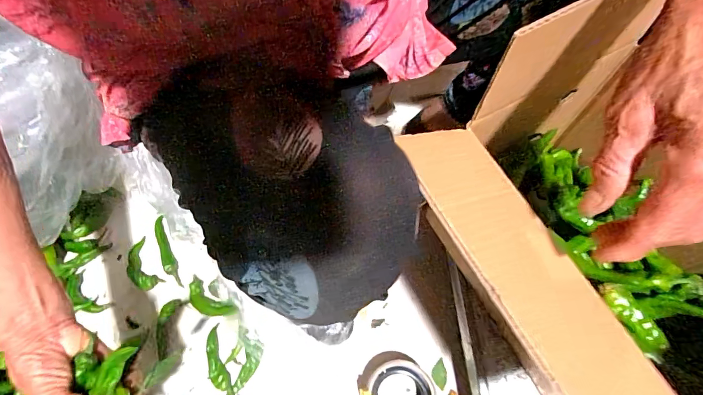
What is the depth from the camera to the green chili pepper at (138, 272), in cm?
60.8
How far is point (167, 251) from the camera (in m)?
0.60
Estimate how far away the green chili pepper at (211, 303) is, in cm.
57.4
